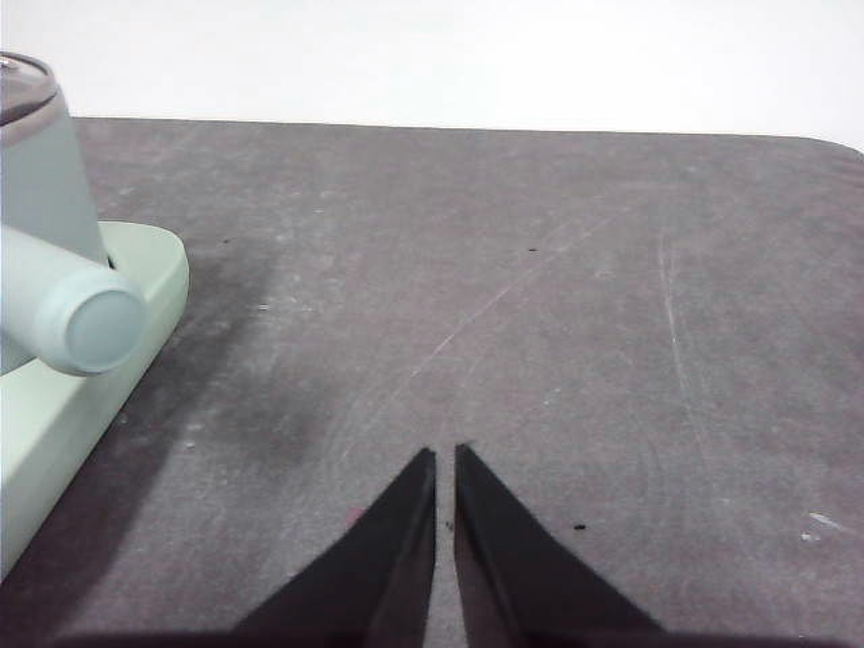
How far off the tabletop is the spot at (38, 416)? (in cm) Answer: 5.4 centimetres
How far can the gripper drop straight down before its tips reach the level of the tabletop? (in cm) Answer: 11.2 centimetres
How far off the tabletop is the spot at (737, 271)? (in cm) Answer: 0.0 centimetres
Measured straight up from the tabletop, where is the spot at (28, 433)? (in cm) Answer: 5.4 centimetres
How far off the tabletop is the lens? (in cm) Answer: 20.7 centimetres
